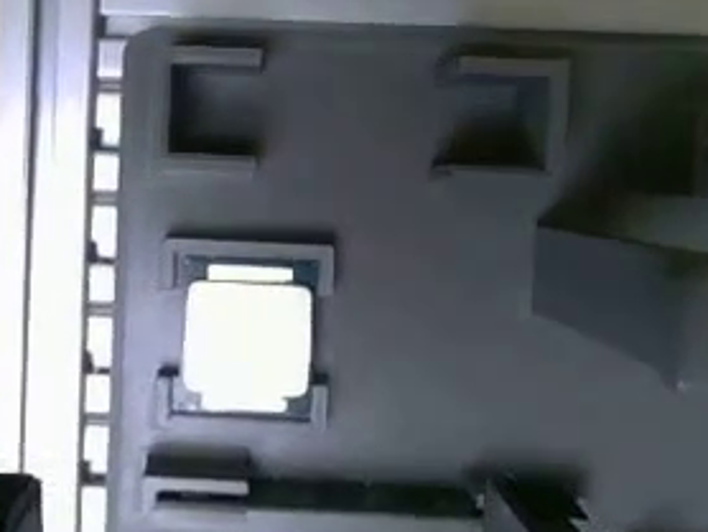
Prompt: Camera distance of the cpu located at (250, 347)?
(A) 0.175m
(B) 0.334m
Response: B

Prompt: Point (480, 174) vs point (668, 283): how much deeper into the scene is the first?
(A) 0.024m
(B) 0.095m
(C) 0.048m
(D) 0.188m
Response: B

Prompt: The grey fixture located at (452, 352) is how far from the cpu located at (250, 347)?
(A) 0.071m
(B) 0.128m
Response: A

Prompt: distance camera point (620, 103)
(A) 0.556m
(B) 0.358m
Response: B

Prompt: How far off is the grey fixture located at (452, 352) from whoever took this picture?
(A) 0.234m
(B) 0.358m
Response: B

Prompt: What's the spatial distance between point (510, 199) and point (59, 309)?
(A) 0.360m
(B) 0.241m
(C) 0.539m
(D) 0.161m
Response: D

Prompt: For the log: distance between point (620, 103) and point (118, 113)?
(A) 0.348m
(B) 0.171m
Response: B

